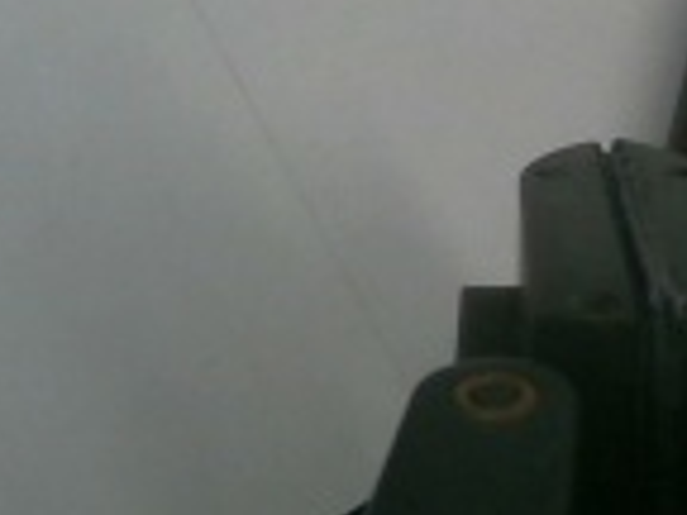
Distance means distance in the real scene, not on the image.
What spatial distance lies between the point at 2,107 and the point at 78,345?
4.5cm

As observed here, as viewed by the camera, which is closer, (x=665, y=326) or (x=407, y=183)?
(x=665, y=326)

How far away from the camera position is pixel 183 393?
175 mm

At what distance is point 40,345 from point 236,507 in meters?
0.043

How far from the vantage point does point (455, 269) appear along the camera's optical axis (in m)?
0.169

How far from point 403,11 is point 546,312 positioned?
114 mm

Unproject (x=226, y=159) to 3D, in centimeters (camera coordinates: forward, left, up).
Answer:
(18.1, 1.9, 1.7)

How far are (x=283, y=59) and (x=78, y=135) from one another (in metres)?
0.038

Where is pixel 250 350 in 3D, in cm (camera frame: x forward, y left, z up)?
(17.4, 1.4, -1.5)

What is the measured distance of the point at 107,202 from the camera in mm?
184

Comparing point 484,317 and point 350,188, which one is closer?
point 484,317

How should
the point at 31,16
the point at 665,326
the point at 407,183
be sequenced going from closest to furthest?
the point at 665,326, the point at 407,183, the point at 31,16

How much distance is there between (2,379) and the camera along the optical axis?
18.2 cm

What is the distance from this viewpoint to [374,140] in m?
0.176

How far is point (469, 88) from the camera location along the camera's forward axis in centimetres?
17.4

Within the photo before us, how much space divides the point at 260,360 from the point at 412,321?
0.025 meters

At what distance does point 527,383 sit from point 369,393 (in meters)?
0.100

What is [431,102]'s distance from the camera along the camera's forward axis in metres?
0.175

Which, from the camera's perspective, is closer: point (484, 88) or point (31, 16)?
point (484, 88)

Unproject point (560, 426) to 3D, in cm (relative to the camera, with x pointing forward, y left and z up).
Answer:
(6.6, -1.4, -1.1)

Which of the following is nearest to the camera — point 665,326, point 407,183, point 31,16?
point 665,326

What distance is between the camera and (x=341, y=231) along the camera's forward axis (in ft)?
0.571

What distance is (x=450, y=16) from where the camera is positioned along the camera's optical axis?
177mm
